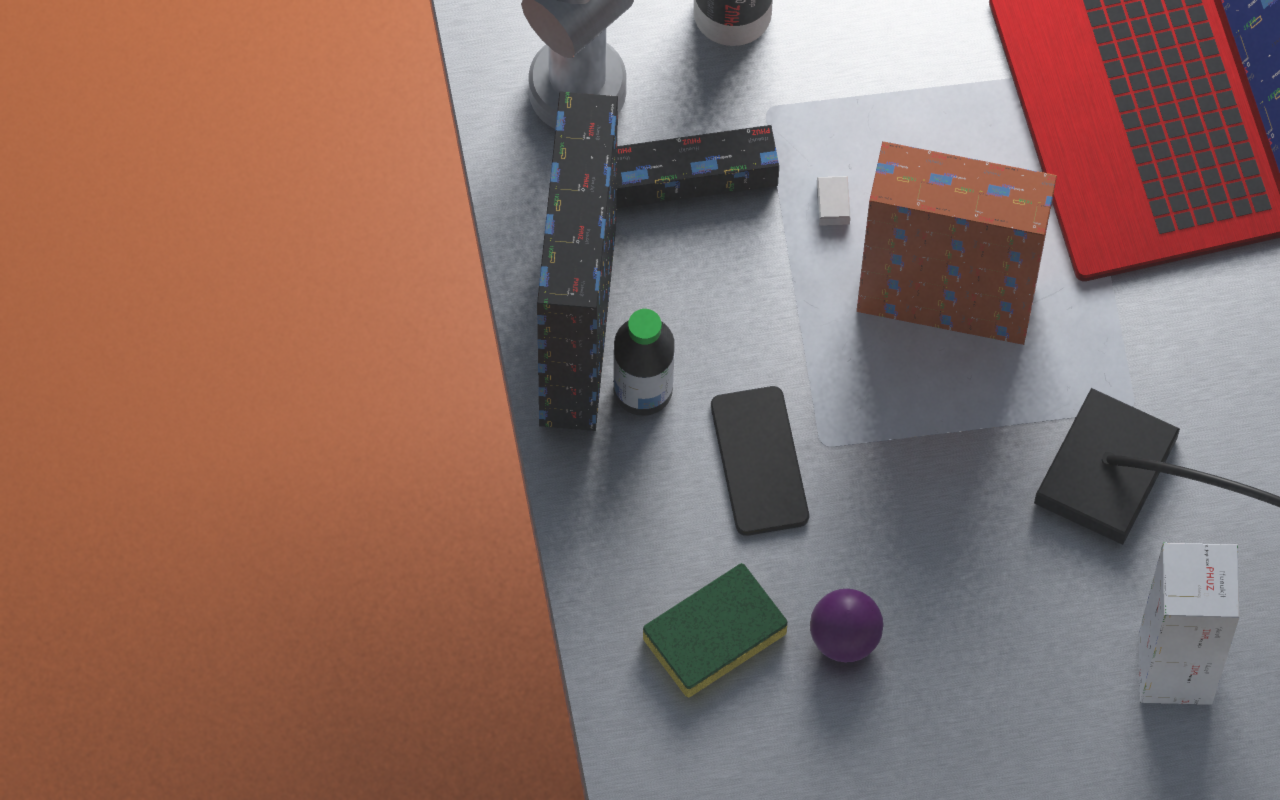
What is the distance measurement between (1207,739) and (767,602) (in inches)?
16.41

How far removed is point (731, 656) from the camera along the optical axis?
4.657 m

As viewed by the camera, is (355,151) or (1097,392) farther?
(355,151)

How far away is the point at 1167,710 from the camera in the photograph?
466.9cm

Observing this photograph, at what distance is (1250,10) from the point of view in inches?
193.40

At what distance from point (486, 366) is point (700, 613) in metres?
0.897

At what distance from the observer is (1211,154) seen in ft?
16.034

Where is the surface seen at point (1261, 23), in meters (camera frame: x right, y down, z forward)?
(0.592, -0.358, 4.899)

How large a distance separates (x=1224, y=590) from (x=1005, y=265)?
15.22 inches

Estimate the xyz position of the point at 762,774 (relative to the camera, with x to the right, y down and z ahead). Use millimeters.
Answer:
(110, 338, 4640)

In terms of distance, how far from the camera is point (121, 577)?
5408 mm

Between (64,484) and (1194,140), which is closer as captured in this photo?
(1194,140)

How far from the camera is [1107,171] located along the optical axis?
4880 mm

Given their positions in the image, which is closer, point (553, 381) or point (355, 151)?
point (553, 381)

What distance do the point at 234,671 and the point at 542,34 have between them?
92.3cm

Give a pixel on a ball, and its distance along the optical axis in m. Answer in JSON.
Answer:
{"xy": [846, 625], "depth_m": 4.631}

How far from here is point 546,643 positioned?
5382 mm

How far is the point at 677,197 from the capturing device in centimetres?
487.0
